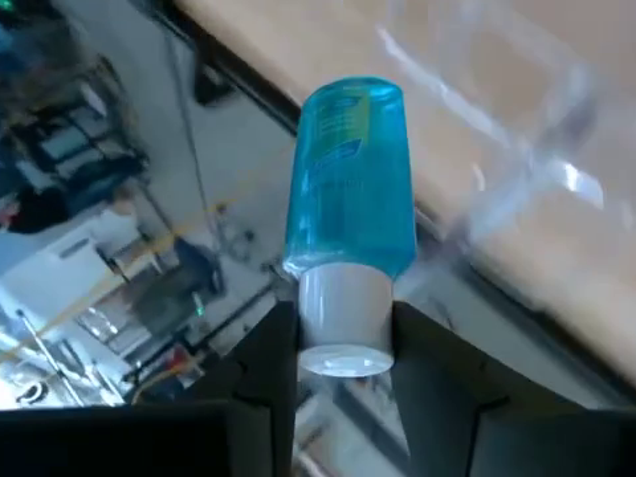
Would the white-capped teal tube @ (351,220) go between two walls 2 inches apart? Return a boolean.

True

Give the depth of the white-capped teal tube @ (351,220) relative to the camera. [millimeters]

Approximately 102 millimeters.

